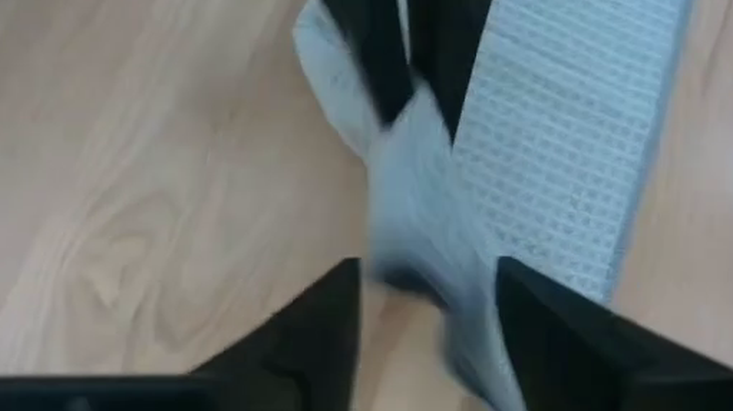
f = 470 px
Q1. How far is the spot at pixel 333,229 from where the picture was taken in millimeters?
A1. Approximately 201 mm.

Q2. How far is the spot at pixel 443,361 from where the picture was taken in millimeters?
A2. Approximately 202 mm.

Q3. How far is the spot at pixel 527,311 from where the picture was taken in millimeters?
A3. Approximately 85 mm.

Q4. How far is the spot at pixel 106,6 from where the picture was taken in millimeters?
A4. Approximately 197 mm.

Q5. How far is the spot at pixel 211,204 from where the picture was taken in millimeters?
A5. Approximately 196 mm.

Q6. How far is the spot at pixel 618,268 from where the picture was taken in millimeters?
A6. Approximately 214 mm.

